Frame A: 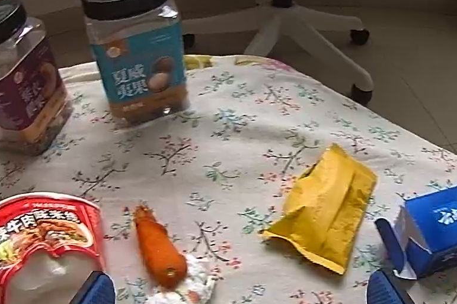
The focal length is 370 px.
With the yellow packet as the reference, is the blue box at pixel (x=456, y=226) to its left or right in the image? right
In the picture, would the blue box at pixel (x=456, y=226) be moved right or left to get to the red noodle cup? left
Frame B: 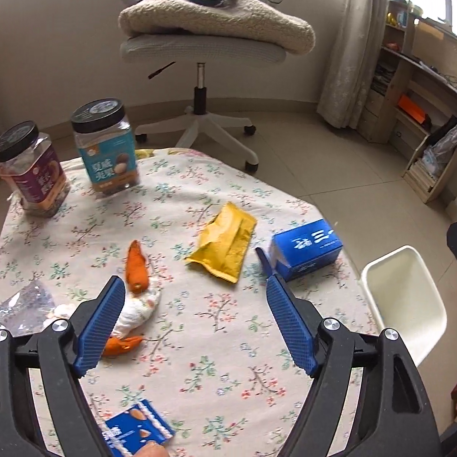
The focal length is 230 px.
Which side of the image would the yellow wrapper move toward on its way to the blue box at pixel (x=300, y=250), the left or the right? right
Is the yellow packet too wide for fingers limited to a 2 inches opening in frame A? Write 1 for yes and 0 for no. 1
